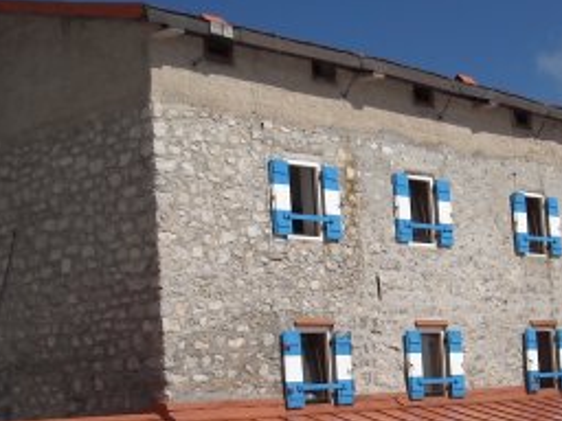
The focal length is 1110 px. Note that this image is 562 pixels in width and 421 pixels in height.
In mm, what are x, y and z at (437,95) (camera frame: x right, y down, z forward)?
(3388, -2479, 23937)

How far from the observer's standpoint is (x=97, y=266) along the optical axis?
19.3m

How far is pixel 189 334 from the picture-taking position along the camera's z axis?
18499 millimetres

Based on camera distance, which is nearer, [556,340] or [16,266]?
[16,266]

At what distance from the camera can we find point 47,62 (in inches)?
822

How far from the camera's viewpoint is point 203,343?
61.2 feet

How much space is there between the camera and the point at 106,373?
19021 millimetres

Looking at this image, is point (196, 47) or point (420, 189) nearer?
point (196, 47)

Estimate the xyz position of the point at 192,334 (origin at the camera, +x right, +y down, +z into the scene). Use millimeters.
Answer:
(-1476, 2071, 18528)

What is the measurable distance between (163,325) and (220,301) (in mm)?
1291

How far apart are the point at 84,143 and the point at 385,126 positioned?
6.28m

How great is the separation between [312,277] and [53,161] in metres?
5.11

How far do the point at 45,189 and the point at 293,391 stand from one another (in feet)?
19.0

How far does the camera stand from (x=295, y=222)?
20657 mm

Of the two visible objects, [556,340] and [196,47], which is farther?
[556,340]

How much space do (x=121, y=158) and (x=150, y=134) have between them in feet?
2.55

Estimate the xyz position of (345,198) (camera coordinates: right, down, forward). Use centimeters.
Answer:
(127, -23, 2166)

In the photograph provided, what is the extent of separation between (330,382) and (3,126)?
7.85m

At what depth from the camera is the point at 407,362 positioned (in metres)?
22.0

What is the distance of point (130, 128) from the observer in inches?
750

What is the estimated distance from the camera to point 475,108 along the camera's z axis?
81.7 ft
